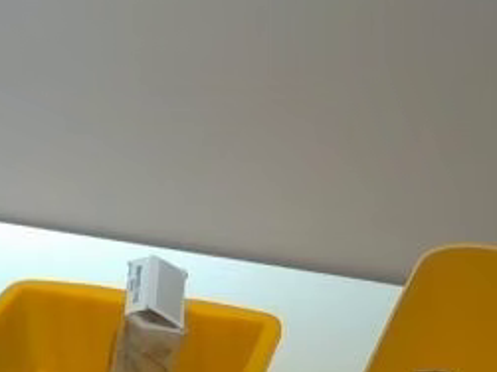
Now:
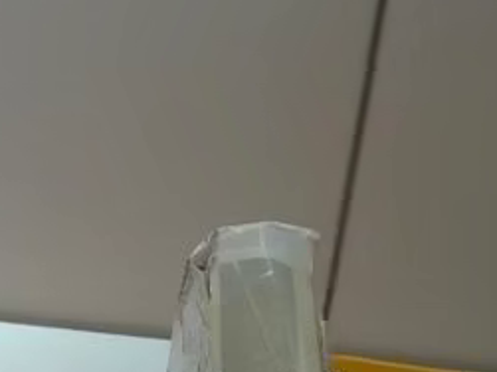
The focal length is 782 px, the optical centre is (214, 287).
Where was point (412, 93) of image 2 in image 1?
out of view
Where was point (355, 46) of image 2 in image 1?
out of view
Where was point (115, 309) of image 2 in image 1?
[318, 246]
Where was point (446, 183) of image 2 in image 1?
out of view
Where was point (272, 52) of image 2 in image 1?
out of view
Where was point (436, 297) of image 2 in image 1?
out of view
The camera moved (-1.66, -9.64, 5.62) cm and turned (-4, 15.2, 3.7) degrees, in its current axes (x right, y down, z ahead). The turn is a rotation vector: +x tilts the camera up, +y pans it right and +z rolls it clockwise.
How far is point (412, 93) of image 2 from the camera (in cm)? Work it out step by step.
Same point in image 1: out of view, so can't triangulate
Depth by eye ~ 46.8 cm
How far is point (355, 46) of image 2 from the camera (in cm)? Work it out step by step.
Same point in image 1: out of view, so can't triangulate
Depth by eye ~ 45.4 cm
